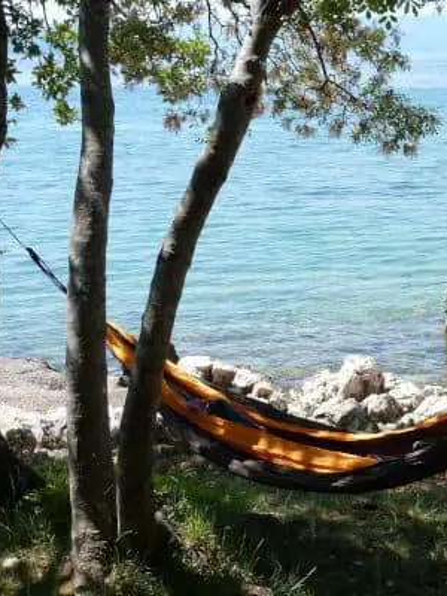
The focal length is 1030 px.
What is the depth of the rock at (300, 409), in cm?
691.8
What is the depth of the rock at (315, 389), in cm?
740.6
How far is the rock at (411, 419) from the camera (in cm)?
629.9
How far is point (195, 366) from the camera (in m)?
7.58
